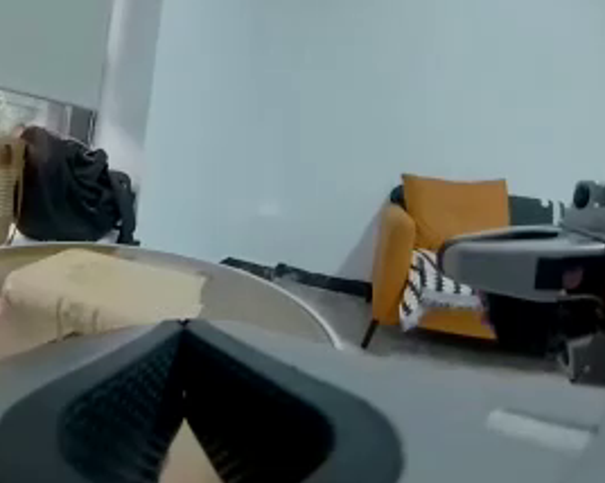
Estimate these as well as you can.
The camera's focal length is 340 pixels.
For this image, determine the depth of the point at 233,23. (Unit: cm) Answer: Approx. 144.2cm.
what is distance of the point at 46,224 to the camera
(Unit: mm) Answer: Approx. 700mm.
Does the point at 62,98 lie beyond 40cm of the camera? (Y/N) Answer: Y.
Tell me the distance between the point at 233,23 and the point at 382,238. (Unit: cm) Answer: Approx. 122.7cm.
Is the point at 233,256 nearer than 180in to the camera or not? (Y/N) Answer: Y.
